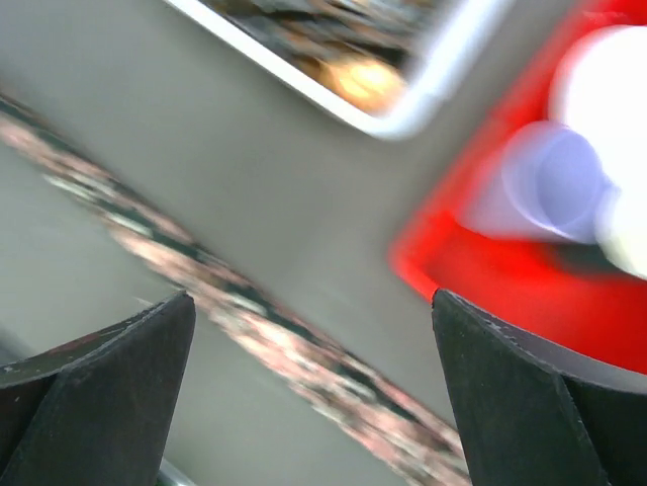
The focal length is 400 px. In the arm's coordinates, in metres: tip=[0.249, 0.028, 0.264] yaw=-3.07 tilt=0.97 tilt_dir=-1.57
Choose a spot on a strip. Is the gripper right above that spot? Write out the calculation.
Strip: pixel (421, 448)
Spot straight below the gripper: (287, 288)
Gap right in the picture ≈ 0.139 m
Gap up in the picture ≈ -0.161 m
Picture right, in the arm's axes = (cos(yaw), sin(yaw)) = (cos(-3.07), sin(-3.07)) = (-0.997, -0.072)
Picture up, in the arm's axes = (-sin(yaw), cos(yaw)) = (0.072, -0.997)
Move = gap right · picture right + gap up · picture up = 0.139 · (-0.997, -0.072) + (-0.161) · (0.072, -0.997) = (-0.150, 0.151) m
New position = tip + move = (0.249, 0.028) + (-0.150, 0.151) = (0.099, 0.179) m
Distance to move = √((-0.150)² + 0.151²) = 0.213 m
Lined up (within 0.02 m)? 0.213 ≥ 0.02, so no
